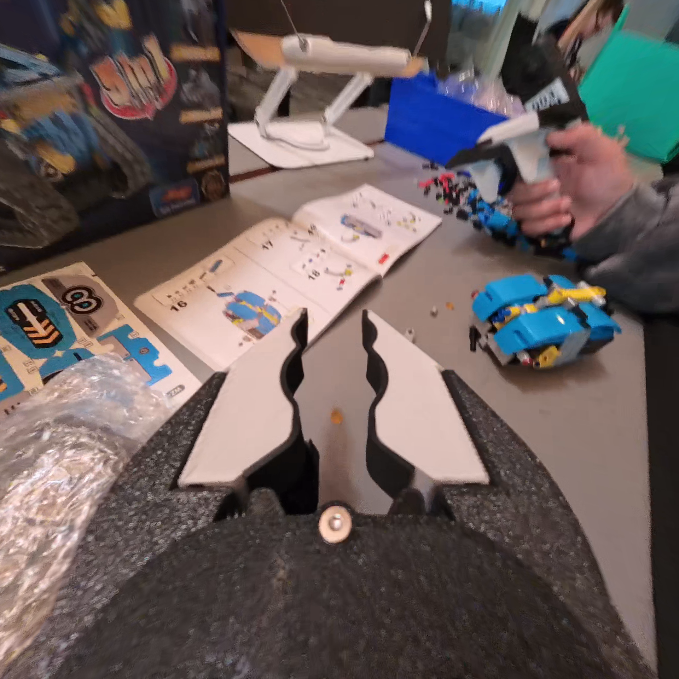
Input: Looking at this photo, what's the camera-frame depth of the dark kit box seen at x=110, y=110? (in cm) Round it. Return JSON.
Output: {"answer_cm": 21}
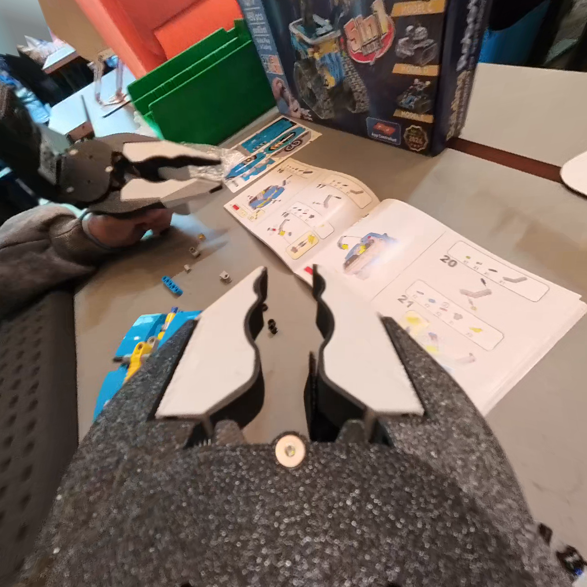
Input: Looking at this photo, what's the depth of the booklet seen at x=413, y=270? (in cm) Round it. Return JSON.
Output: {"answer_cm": 22}
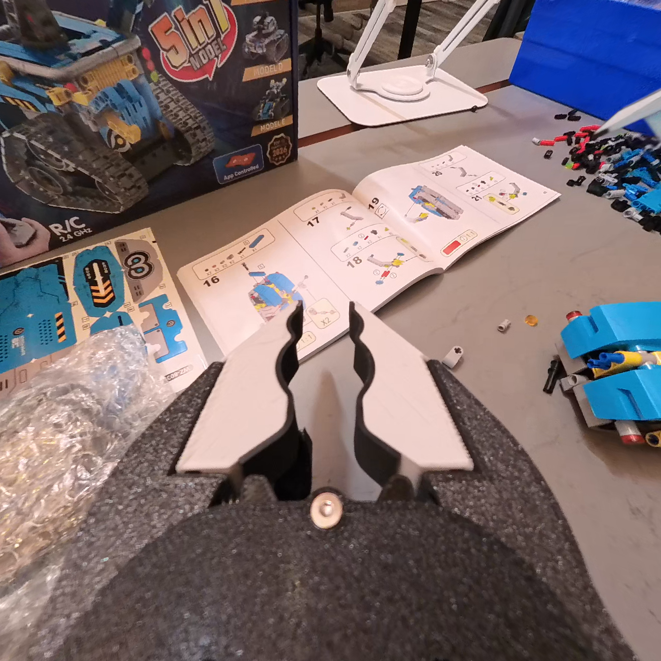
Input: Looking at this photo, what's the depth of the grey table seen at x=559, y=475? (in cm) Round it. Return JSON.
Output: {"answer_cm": 16}
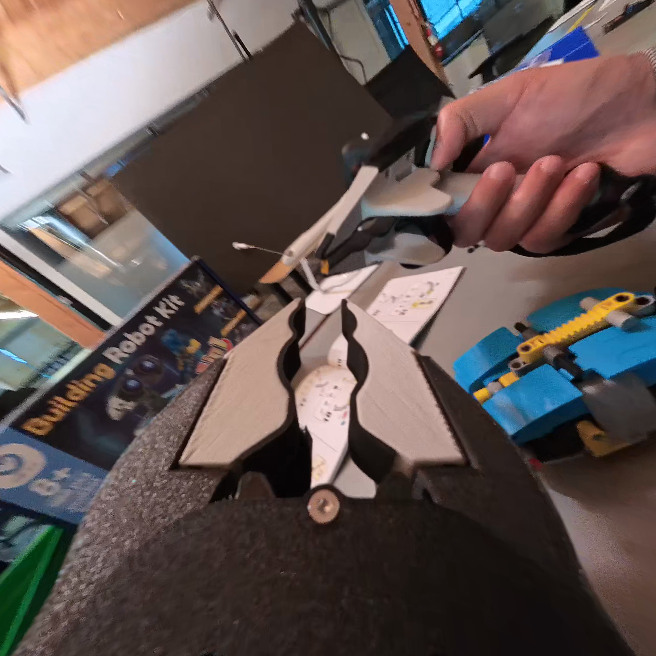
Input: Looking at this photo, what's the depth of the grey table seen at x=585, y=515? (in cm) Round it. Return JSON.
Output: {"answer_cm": 14}
